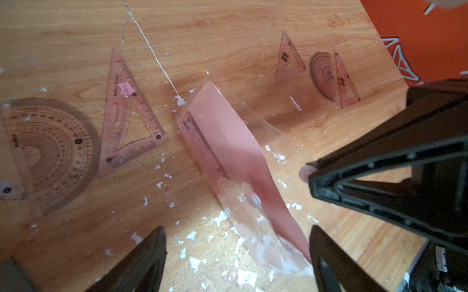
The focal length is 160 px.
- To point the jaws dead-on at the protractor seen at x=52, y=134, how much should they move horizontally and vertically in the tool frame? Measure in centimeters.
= left: 16.4, up: 2.7
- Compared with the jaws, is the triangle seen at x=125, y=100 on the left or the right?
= left
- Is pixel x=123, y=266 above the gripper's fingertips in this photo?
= no
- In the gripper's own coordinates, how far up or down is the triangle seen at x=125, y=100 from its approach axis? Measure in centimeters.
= up: 4.6
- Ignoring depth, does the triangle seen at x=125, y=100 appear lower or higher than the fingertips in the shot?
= higher
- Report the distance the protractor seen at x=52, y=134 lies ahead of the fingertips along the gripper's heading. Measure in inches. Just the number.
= 2.8
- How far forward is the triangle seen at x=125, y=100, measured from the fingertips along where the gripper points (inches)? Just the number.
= 4.4
